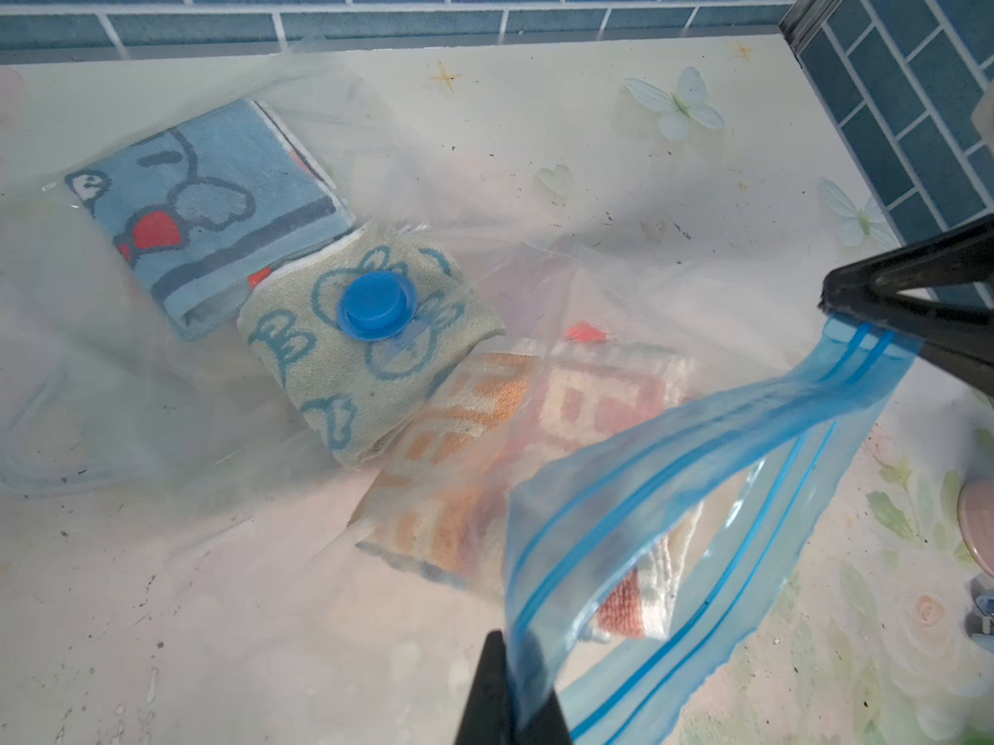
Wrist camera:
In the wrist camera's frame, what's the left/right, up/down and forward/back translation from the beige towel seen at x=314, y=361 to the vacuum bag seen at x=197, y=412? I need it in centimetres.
left by 7; down by 3; back by 1
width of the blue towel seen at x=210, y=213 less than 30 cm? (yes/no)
Yes.
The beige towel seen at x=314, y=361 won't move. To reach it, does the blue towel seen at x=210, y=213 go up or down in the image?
down
